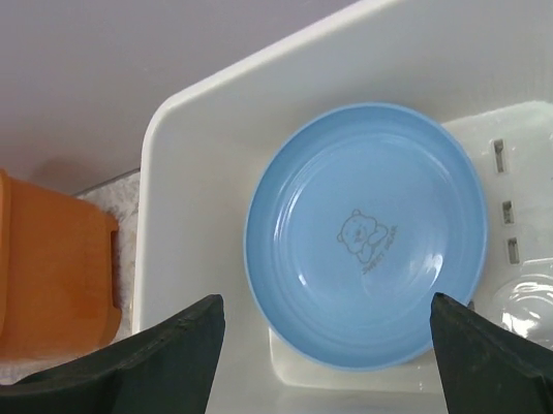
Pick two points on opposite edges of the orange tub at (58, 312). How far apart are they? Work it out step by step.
Physical size ≈ 22.8 cm
Edges: (60, 194), (60, 355)
Size in the image = 355 - 194 = 161 px
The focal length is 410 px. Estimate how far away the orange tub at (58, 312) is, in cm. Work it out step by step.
Distance from the camera = focal length × physical size / size in the image = 410 × 22.8 / 161 = 58.1 cm
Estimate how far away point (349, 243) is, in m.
0.322
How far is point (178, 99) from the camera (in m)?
0.336
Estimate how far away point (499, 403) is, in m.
0.089
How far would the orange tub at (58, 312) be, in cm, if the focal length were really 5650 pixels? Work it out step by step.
Distance from the camera = focal length × physical size / size in the image = 5650 × 22.8 / 161 = 800.1 cm
